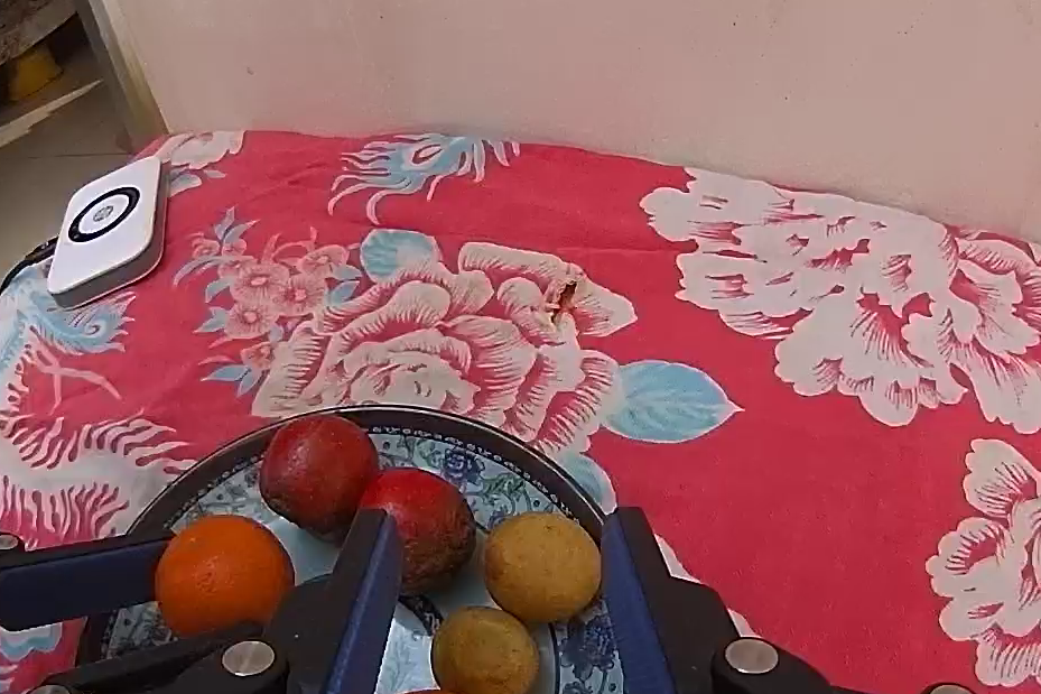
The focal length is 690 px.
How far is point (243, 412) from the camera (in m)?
0.217
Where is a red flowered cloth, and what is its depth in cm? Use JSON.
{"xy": [929, 449], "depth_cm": 17.6}
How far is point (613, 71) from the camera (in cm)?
25.8
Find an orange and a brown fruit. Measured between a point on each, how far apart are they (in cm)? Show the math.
Orange: at (225, 570), depth ≈ 13.8 cm
Brown fruit: at (319, 464), depth ≈ 16.4 cm
Difference across the image ≈ 2.6 cm
Depth difference = 16.4 - 13.8 = 2.6 cm
Total distance = sqrt(difference across the image^2 + depth difference^2) = sqrt(2.6^2 + 2.6^2) = 3.7 cm
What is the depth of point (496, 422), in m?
0.202
